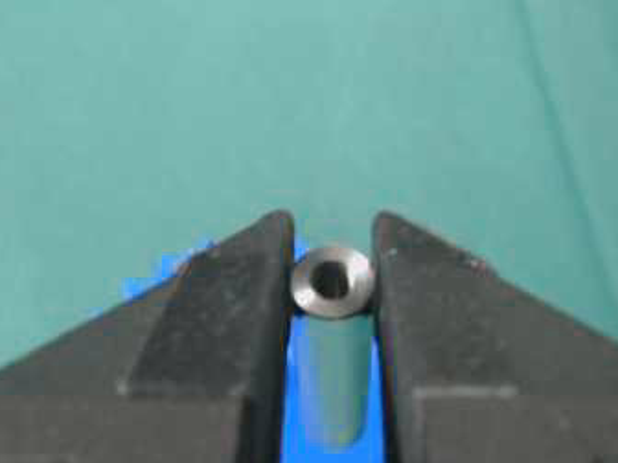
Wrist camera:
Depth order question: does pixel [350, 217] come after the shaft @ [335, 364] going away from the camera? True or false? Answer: True.
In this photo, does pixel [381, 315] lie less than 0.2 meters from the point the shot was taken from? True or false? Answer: True.
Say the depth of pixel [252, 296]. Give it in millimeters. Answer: 118 millimeters.
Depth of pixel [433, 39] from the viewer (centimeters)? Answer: 33.4 centimeters.
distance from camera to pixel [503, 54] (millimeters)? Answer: 332 millimeters.
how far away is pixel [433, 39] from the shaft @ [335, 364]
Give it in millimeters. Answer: 203 millimeters.
